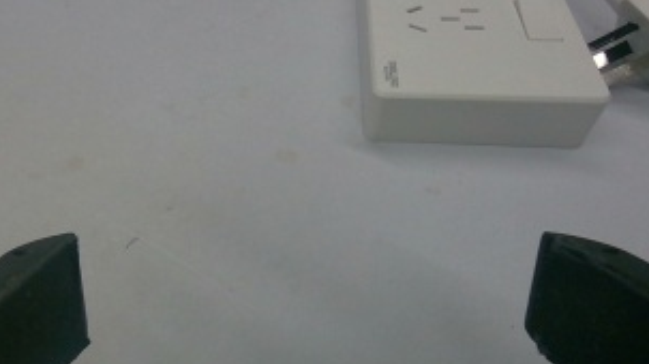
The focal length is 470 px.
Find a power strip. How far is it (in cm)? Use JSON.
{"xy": [480, 73], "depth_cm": 18.0}
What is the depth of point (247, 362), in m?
0.145
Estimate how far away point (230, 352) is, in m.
0.147
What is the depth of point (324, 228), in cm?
17.2
